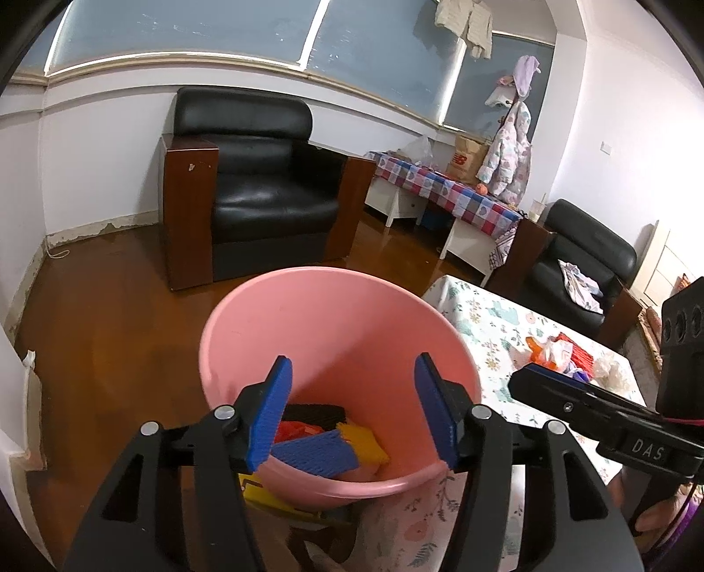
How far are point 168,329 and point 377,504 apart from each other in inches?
32.66

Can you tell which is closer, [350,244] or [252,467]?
[252,467]

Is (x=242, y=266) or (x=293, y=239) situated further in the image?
(x=293, y=239)

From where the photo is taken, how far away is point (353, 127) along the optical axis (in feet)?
5.659

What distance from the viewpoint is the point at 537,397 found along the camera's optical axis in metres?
0.111

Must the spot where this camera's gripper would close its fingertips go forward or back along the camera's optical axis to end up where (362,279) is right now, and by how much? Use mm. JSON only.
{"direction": "forward", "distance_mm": 158}

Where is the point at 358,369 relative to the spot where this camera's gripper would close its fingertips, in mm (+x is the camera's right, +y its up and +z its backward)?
(6, -66, -204)

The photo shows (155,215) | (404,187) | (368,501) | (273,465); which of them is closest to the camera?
(273,465)

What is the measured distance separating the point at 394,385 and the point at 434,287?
0.186 metres

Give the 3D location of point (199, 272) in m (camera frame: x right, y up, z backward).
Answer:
(-0.576, 0.068, -0.900)

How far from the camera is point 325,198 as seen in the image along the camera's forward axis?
3.679ft

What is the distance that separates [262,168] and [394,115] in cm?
128.9

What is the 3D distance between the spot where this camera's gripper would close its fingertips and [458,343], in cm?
14.2

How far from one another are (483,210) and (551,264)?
54.3 cm

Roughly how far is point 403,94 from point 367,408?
2306 mm

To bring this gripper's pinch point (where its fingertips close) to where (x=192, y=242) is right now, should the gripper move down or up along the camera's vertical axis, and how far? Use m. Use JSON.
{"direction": "up", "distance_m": 0.200}

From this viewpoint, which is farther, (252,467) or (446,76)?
(446,76)

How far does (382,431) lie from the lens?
316mm

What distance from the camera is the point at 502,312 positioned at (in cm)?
37.7

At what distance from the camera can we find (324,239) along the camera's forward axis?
1.220 metres

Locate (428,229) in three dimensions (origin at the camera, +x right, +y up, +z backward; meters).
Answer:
(0.652, 0.525, -2.267)

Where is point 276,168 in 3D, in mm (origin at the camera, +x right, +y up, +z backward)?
(-396, 625, -1261)

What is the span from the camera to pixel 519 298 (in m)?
1.346

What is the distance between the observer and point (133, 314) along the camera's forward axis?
0.729 meters

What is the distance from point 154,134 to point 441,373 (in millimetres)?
1602

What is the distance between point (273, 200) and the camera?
968 mm

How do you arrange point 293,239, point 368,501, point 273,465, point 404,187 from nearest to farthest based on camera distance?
point 273,465
point 368,501
point 293,239
point 404,187
